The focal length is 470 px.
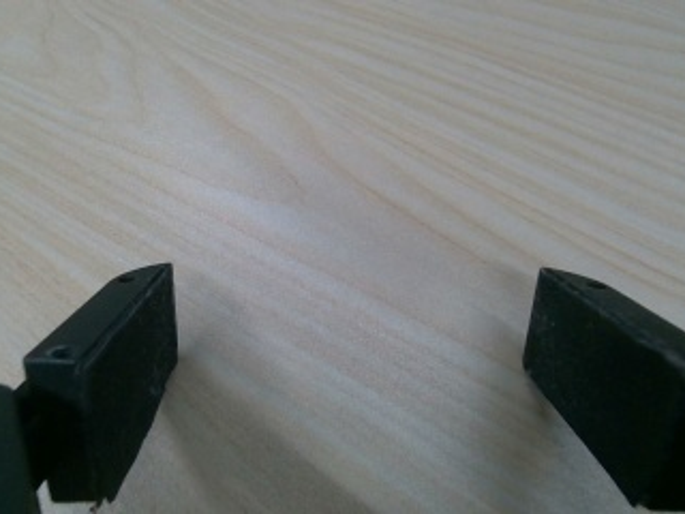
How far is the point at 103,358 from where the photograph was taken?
59 millimetres

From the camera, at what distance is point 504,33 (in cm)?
16.3

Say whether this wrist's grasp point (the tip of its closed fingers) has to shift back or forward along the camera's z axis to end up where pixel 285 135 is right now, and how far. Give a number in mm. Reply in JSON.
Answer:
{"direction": "forward", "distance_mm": 22}

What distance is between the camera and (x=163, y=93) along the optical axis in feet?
0.46

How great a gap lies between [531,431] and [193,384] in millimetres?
72

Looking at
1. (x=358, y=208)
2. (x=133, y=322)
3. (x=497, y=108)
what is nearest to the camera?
(x=133, y=322)

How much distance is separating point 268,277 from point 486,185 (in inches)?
2.56

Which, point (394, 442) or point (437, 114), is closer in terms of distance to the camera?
point (394, 442)

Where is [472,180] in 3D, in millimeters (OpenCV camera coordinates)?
(35, -21, 131)

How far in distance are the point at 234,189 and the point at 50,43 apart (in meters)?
0.09

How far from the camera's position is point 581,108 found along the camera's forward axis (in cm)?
14.7

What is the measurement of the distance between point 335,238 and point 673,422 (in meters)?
0.08

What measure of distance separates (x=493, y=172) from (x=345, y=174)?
0.135 feet

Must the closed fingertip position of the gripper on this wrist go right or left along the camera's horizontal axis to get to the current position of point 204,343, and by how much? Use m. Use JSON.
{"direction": "left", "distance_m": 0.031}

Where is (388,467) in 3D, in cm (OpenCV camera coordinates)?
(0.9, 4.2, 9.4)

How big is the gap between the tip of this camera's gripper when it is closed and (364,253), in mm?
10

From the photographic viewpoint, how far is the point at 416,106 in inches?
5.67

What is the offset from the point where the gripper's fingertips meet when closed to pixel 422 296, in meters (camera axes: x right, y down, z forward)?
(0.019, 0.003, 0.001)

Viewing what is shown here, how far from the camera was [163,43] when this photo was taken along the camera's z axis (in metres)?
0.15

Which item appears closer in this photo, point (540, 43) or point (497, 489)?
point (497, 489)

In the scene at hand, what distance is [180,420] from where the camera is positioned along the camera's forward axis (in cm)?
9.5

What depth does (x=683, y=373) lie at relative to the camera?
6.2 cm

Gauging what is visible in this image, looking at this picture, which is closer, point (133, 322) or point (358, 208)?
point (133, 322)

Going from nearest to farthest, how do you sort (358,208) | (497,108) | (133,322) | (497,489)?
(133,322)
(497,489)
(358,208)
(497,108)

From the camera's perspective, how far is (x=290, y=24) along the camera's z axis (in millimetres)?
160

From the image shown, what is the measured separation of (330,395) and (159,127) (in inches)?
3.61

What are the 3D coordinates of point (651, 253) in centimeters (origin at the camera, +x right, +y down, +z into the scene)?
(7.8, -0.1, 12.3)
